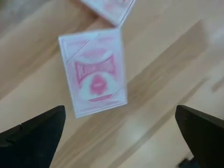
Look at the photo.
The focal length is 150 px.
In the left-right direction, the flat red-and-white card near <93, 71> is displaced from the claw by 2.7 centimeters to the left.
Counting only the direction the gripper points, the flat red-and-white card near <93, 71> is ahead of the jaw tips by 6.4 centimeters.
